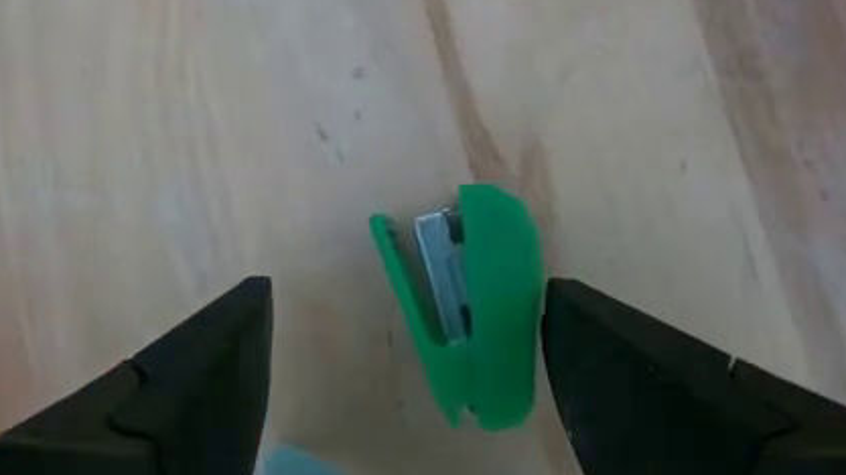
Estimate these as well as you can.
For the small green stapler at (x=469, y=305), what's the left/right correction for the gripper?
right 11mm
